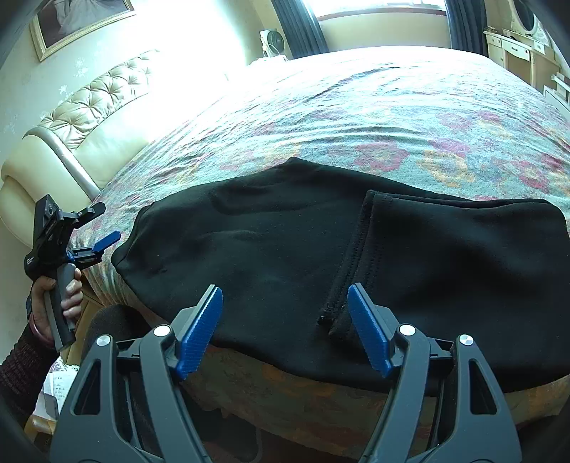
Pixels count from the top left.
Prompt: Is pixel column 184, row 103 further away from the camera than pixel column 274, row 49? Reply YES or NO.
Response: NO

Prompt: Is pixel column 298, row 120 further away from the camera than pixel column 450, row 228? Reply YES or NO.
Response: YES

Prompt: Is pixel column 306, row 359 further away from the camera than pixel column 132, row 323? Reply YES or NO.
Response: NO

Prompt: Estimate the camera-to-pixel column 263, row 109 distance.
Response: 0.582m

